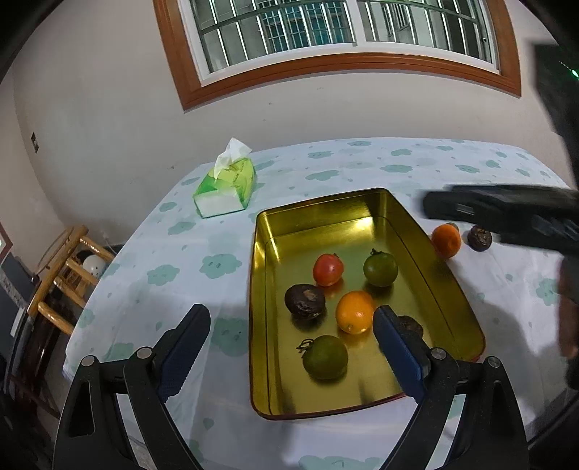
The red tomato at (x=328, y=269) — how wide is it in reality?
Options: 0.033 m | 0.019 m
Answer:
0.033 m
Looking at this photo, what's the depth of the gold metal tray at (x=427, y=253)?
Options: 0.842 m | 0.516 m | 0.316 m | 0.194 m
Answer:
0.194 m
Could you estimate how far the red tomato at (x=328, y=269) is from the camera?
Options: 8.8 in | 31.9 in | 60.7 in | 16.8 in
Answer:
8.8 in
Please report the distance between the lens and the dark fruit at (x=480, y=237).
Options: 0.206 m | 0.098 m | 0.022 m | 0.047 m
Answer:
0.206 m
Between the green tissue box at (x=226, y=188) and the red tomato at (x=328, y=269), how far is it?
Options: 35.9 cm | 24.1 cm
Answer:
24.1 cm
